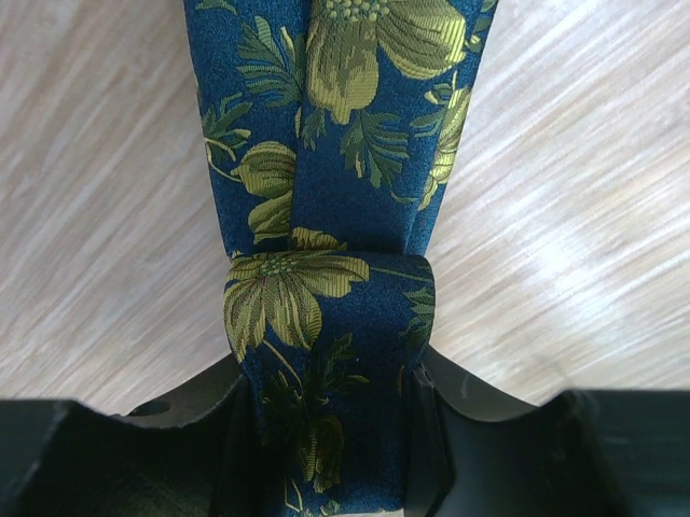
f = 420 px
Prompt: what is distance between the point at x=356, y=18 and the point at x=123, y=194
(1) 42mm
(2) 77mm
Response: 2

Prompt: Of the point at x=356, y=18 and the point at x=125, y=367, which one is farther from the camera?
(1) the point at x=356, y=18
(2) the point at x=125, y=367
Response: 2

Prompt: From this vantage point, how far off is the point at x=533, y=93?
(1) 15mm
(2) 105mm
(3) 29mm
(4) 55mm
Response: 2

